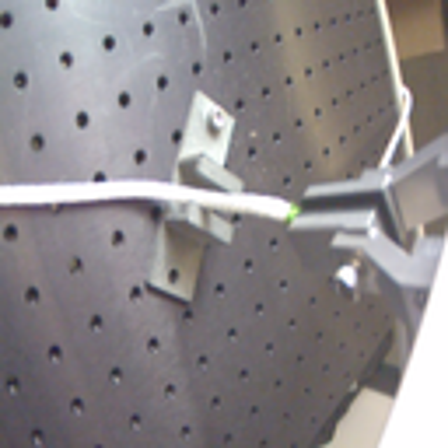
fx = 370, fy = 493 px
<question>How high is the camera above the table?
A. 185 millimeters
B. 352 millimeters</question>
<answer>A</answer>
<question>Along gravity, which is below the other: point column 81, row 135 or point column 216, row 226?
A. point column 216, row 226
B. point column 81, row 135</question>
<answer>B</answer>
